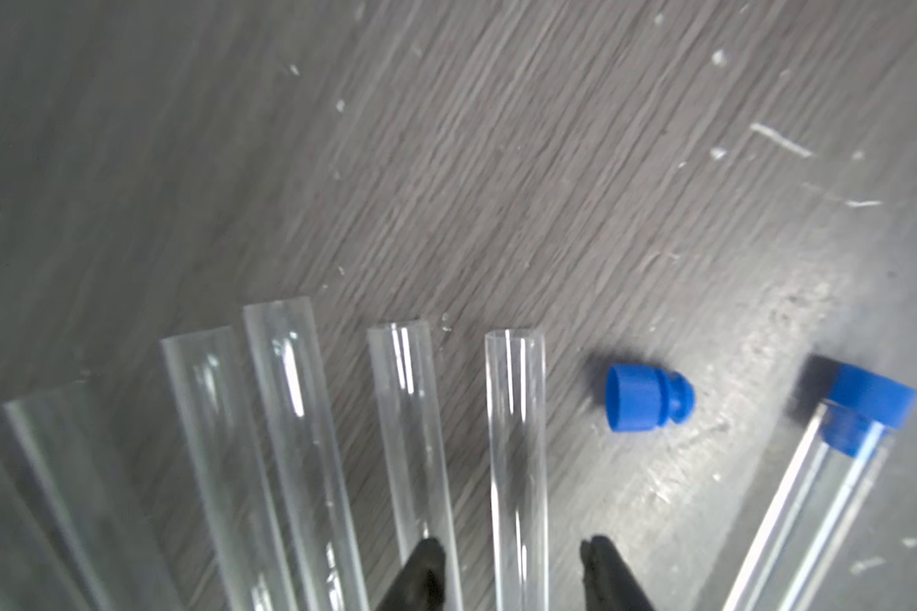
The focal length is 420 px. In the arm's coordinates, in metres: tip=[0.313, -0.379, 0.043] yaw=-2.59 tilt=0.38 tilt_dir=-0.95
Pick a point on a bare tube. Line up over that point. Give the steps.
Bare tube: pixel (515, 458)
Spot straight below the gripper: (502, 508)
Offset right in the image ≈ 0.004 m
Offset up in the image ≈ 0.014 m
Image right, in the arm's axes = (cos(yaw), sin(yaw)) = (cos(-2.59), sin(-2.59)) = (-0.852, -0.524)
Image up, in the arm's axes = (-sin(yaw), cos(yaw)) = (0.524, -0.852)
Move = offset right × image right + offset up × image up = 0.004 × (-0.852, -0.524) + 0.014 × (0.524, -0.852) = (0.004, -0.014) m
New position = tip + move = (0.313, -0.379) + (0.004, -0.014) = (0.317, -0.393) m
Distance to move = √(0.004² + (-0.014)²) = 0.015 m
Lined up already (within 0.02 m)? 0.015 < 0.02, so yes
